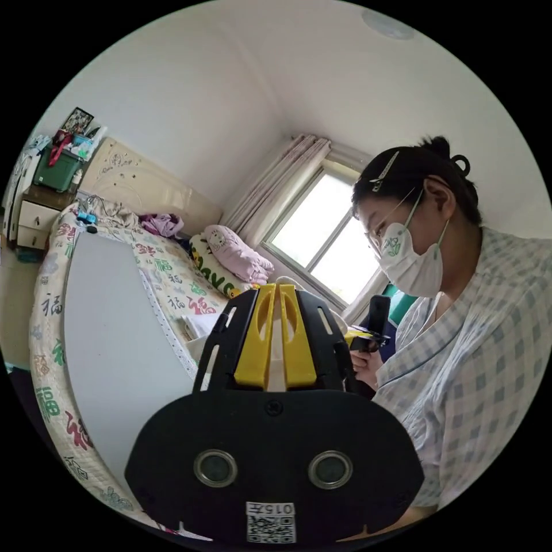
If I drew a straight line from the point at (290, 220) to the point at (146, 312), how long would it be? In meters, please.
It's about 2.18 m.

How far from the camera would you say the point at (201, 214) is? In meters, please.
Estimated at 2.07 m.

is the point at (146, 312) closer than 0.4 m to the camera
no

